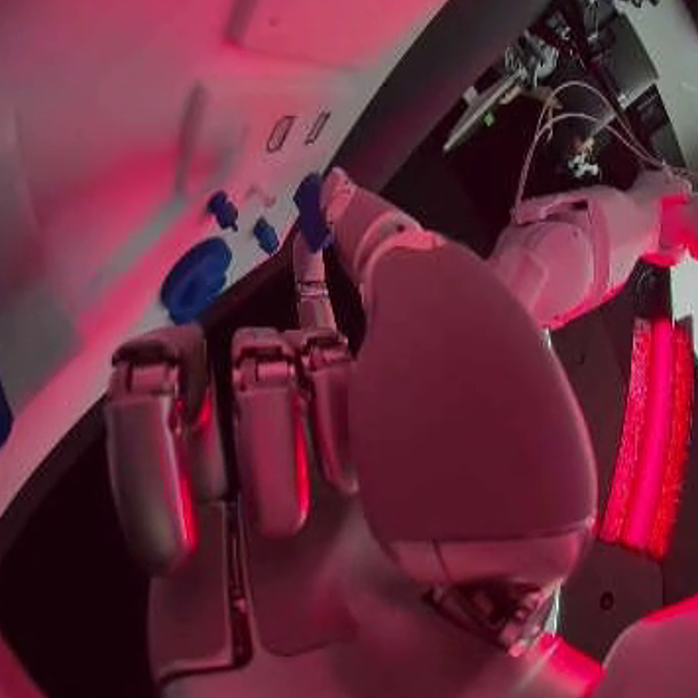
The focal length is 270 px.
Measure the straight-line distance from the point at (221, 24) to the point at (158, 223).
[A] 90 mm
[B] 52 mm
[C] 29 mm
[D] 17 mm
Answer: A
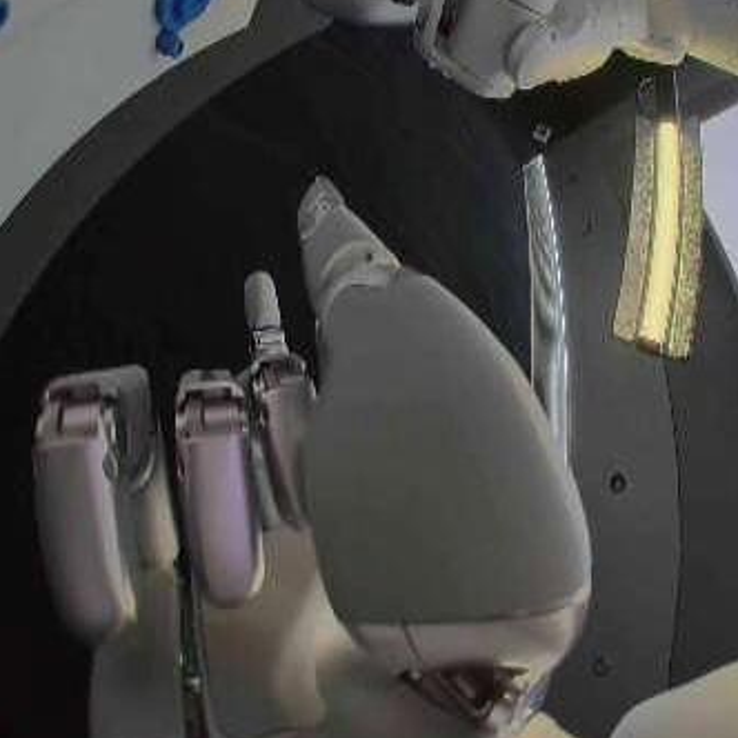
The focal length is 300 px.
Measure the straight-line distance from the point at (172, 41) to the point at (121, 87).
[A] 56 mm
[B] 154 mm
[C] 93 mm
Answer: A
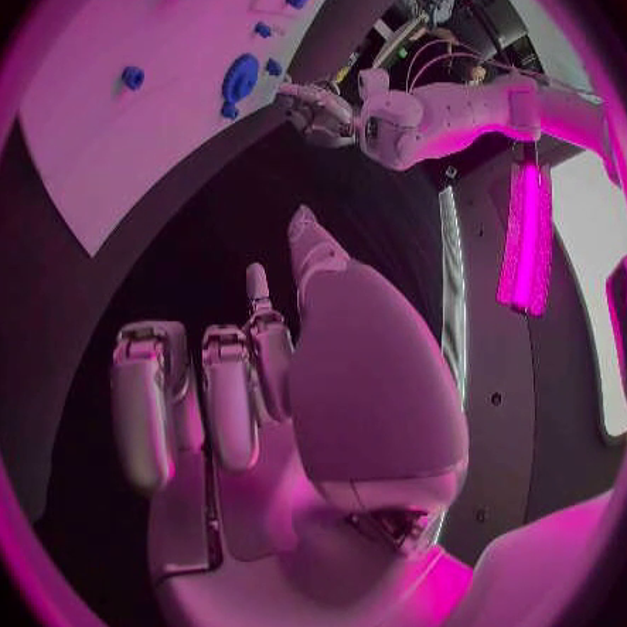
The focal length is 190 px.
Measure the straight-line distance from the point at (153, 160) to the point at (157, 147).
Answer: 14 mm
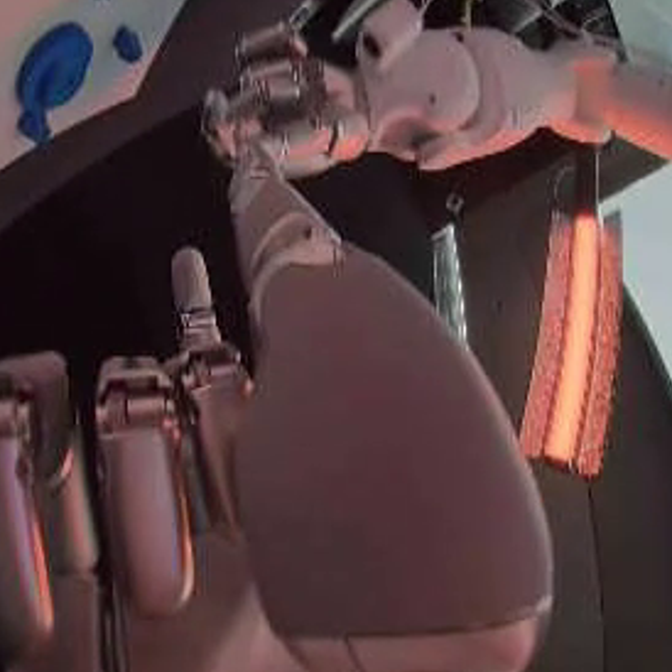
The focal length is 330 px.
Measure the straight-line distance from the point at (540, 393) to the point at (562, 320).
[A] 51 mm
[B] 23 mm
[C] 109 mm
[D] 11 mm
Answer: C
